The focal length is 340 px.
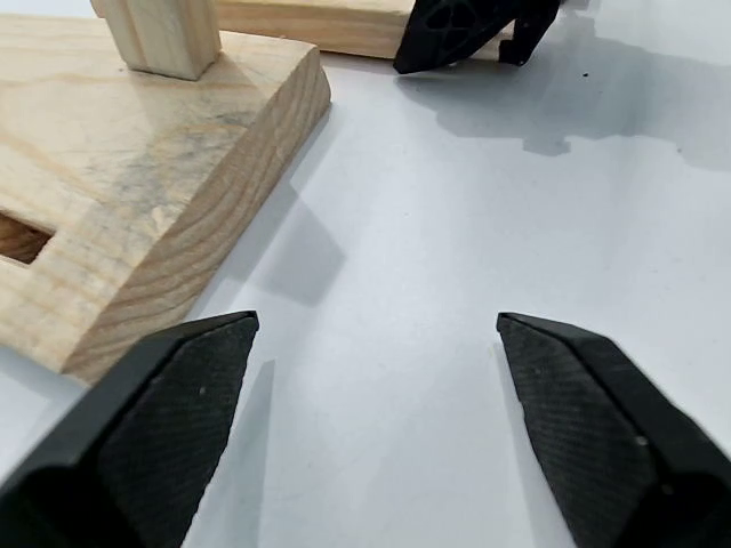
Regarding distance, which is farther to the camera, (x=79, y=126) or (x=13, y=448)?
(x=79, y=126)

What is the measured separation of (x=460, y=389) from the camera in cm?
9.9

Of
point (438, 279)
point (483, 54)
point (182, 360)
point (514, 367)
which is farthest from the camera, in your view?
point (483, 54)

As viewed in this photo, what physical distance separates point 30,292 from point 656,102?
0.244m

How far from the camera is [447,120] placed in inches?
6.21

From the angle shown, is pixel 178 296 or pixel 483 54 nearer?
pixel 178 296

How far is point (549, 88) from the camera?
0.164 meters

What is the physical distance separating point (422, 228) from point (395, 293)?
1.18 inches

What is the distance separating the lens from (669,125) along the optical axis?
5.84 inches

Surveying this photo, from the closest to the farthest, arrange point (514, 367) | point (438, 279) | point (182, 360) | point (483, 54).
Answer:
point (182, 360)
point (514, 367)
point (438, 279)
point (483, 54)

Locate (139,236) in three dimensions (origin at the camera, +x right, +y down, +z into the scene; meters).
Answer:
(-0.065, -0.017, 0.097)

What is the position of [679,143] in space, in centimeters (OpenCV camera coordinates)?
(12.7, -6.5, 14.3)

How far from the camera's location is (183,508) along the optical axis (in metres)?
0.066

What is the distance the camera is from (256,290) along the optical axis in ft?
0.394

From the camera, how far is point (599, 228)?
12.5 centimetres

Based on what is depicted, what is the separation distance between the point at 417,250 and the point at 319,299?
3.9cm

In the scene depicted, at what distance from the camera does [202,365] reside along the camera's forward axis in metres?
0.071

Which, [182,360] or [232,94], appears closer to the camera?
[182,360]

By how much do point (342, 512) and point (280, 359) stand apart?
0.150 ft

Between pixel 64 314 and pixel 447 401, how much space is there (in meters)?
0.102

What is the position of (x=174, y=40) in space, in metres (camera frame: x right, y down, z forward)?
(-0.071, -0.092, 0.123)

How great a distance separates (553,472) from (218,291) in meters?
0.110

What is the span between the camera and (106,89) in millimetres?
134
